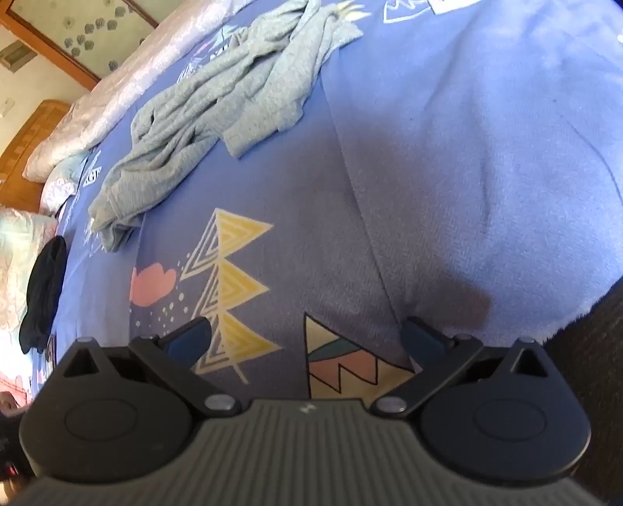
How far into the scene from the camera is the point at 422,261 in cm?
14.6

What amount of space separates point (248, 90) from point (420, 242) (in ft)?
0.838

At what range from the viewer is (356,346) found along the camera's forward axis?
15.0 cm

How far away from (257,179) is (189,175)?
12.0 centimetres

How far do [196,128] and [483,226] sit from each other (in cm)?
30.9

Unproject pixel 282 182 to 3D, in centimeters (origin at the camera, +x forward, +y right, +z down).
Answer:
(21.5, -2.3, -5.5)

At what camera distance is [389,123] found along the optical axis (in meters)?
0.182

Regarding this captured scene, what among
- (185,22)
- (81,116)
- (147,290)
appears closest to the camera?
(147,290)

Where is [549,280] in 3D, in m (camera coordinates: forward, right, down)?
(0.109, 0.115, 0.012)

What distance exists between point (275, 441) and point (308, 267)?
13.4 cm

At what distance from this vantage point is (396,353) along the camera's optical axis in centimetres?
14.0

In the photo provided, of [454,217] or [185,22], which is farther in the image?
[185,22]

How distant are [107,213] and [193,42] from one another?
650 mm

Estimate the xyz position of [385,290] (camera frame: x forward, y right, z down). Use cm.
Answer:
(15.1, 3.8, 1.8)

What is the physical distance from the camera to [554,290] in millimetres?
106

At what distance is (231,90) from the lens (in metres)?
0.304

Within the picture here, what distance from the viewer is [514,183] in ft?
0.421

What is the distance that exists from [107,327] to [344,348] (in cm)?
31.6

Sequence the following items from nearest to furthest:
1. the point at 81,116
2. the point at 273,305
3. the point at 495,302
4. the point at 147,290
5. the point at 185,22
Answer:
the point at 495,302 < the point at 273,305 < the point at 147,290 < the point at 185,22 < the point at 81,116

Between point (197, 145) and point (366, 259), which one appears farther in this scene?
point (197, 145)

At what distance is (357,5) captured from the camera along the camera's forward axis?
28.6 centimetres

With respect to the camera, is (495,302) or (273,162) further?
(273,162)

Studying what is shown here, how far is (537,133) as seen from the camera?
12.5 centimetres
